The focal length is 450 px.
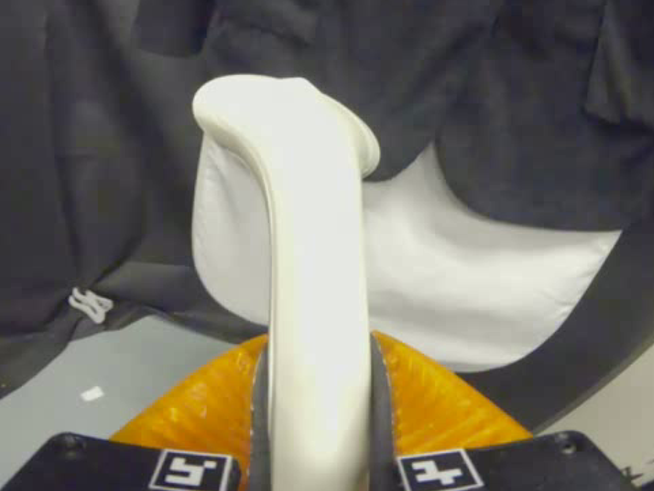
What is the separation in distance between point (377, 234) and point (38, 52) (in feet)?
2.44

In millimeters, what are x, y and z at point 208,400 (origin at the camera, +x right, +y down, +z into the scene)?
(-30, 47, 106)

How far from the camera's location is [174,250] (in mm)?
1177

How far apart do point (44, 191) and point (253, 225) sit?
0.77m

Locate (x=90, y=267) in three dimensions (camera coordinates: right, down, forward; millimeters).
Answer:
(-650, 92, 1115)

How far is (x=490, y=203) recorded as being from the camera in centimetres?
27.9

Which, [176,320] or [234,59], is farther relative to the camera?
[176,320]

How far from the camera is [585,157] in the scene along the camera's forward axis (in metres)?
0.26

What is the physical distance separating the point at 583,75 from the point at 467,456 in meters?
0.27

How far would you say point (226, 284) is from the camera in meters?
0.35

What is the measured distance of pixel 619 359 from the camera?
30.2 cm

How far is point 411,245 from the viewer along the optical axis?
30.9 centimetres

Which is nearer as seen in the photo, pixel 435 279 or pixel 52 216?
pixel 435 279

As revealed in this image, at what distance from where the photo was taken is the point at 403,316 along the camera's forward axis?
0.34 m

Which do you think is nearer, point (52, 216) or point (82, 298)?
point (52, 216)

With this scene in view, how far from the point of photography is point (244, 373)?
0.396 feet

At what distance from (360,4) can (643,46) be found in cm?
19.2

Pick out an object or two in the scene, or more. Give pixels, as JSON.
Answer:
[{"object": "steamer", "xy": [302, 268]}]
